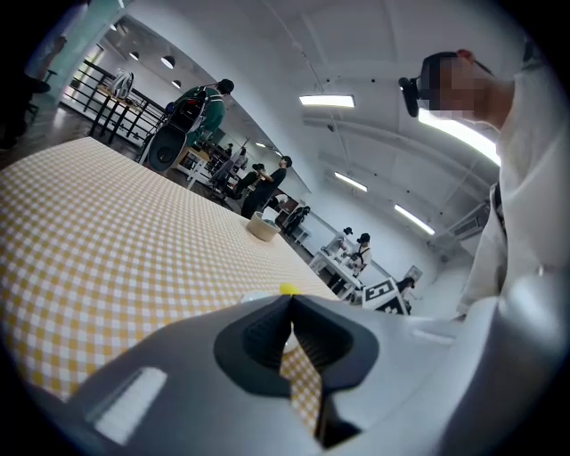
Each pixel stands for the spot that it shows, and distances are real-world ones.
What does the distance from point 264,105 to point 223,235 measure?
3885mm

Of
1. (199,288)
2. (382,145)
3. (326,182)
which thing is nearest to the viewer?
(199,288)

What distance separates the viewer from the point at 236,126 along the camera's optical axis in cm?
545.0

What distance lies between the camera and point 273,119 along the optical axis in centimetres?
309.9

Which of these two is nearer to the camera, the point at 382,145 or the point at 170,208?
the point at 170,208

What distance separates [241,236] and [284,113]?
13.592 ft

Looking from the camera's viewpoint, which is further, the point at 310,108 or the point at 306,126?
the point at 306,126

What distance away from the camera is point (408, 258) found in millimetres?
3392

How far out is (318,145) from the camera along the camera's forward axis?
4292mm

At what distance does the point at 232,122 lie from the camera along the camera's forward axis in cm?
528.3

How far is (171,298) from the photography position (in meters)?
0.152

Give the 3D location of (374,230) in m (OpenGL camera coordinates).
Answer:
(2.929, -0.120, -4.116)

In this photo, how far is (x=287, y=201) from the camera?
561.6 centimetres

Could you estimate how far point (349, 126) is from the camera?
2689mm

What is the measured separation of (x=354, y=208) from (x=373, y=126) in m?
2.890

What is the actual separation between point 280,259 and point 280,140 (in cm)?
403.4

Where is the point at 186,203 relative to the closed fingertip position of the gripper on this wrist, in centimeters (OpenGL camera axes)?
(-37.7, 13.8, -30.6)

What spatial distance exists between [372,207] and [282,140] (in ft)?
12.358

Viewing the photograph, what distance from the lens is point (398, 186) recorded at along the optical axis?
3.015 meters

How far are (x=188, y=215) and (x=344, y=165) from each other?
4905 millimetres

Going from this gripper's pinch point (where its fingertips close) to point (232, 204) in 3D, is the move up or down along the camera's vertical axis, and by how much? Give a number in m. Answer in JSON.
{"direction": "up", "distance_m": 0.651}

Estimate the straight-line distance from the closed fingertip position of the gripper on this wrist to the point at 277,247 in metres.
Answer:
0.658

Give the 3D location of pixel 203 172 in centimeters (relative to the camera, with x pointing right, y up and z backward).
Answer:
(-254.2, 163.4, -347.6)

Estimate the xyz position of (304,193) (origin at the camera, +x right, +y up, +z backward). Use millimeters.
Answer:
(655, 1371, -5447)

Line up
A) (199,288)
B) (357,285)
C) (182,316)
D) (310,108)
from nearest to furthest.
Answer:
(182,316) < (199,288) < (357,285) < (310,108)

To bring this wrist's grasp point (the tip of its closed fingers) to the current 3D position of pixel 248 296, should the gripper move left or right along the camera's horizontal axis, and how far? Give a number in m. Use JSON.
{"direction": "left", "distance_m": 0.097}

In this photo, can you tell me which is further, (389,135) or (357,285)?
(389,135)
